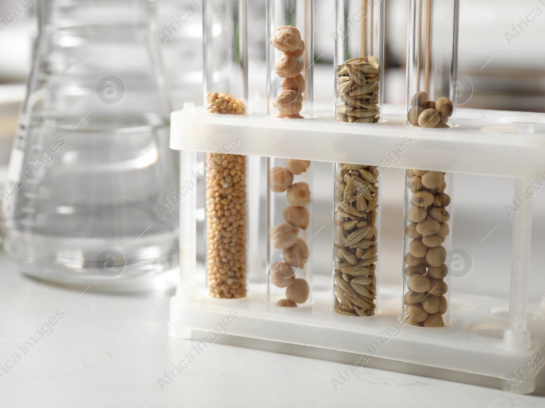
Query: How wide does the clear liquid measure? In centimeters, please. Tell me briefly.
Result: Width-wise, the clear liquid comes in at 7.7 centimetres.
Query: Given the clear liquid and the seed sample at (289, 181), return the one closer to the camera. Use a full sentence.
Result: Comparing the clear liquid with the seed sample at (289, 181), the nearer to the camera is the seed sample.
Query: How long is the seed sample at (289, 181), as best you can tell? In centimeters, please. Use a full sentence.
Result: Judging from the image, the seed sample at (289, 181) is about 10.1 centimetres long.
Query: What's the actual width across the seed sample at (289, 181)? In centimeters, please. Tell me briefly.
Result: The seed sample at (289, 181) measures 1.5 centimetres across.
